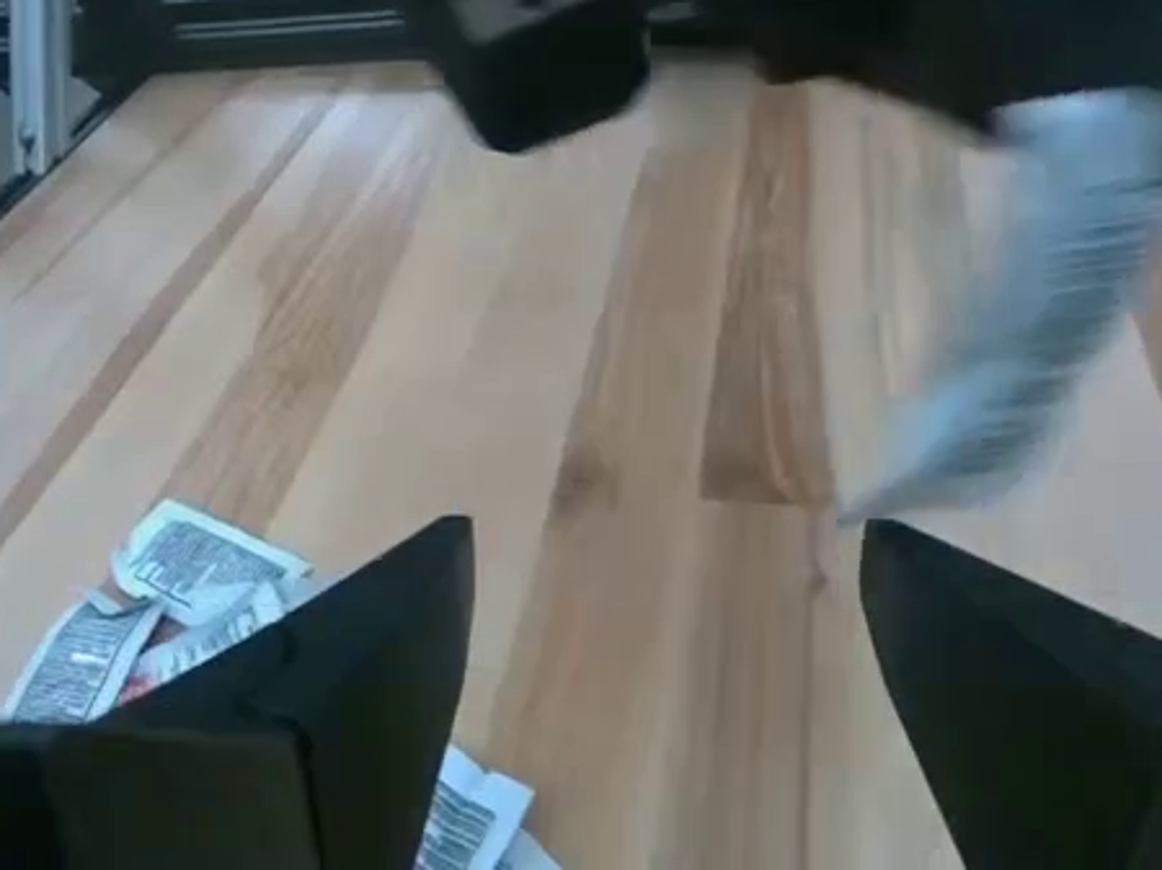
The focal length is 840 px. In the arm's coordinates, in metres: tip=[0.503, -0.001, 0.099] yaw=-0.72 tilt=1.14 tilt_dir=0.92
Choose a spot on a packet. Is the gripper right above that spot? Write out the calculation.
Packet: pixel (1054, 264)
Going straight down, the gripper lands at: (700, 827)
Gap right in the picture: about 0.049 m
Gap up in the picture: about 0.019 m
Picture right, in the arm's axes = (cos(yaw), sin(yaw)) = (cos(-0.72), sin(-0.72)) = (0.752, -0.659)
Picture up, in the arm's axes = (-sin(yaw), cos(yaw)) = (0.659, 0.752)
Move = gap right * picture right + gap up * picture up = 0.049 * (0.752, -0.659) + 0.019 * (0.659, 0.752) = (0.049, -0.018) m
New position = tip + move = (0.503, -0.001) + (0.049, -0.018) = (0.552, -0.019) m
Length of the move = sqrt(0.049^2 + (-0.018)^2) = 0.052 m
Lined up (within 0.02 m)? 0.052 >= 0.02, so no
